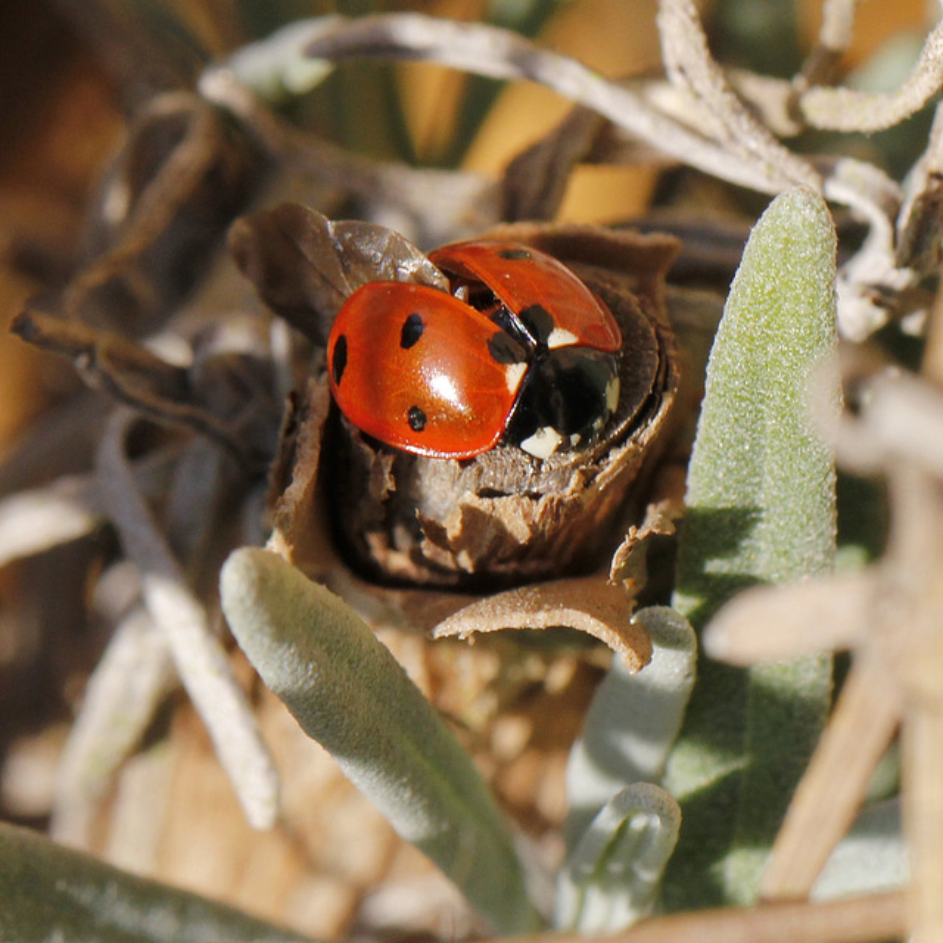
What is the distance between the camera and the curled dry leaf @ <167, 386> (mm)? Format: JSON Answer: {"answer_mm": 48}
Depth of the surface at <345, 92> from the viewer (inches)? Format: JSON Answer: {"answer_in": 2}
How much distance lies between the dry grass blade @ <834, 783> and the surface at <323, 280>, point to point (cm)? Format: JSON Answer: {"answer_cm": 2}
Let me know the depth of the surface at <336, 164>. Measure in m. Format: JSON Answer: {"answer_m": 0.05}
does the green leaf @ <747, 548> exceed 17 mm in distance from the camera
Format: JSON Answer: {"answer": true}
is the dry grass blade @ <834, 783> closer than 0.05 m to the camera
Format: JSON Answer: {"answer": true}
